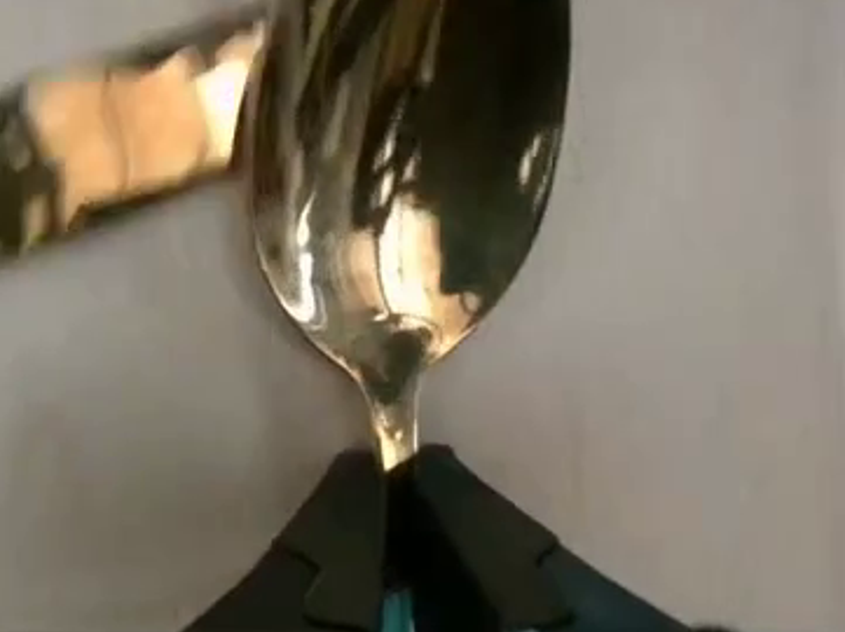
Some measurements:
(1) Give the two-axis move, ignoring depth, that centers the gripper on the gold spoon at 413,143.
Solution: 0.0 cm right and 4.7 cm up
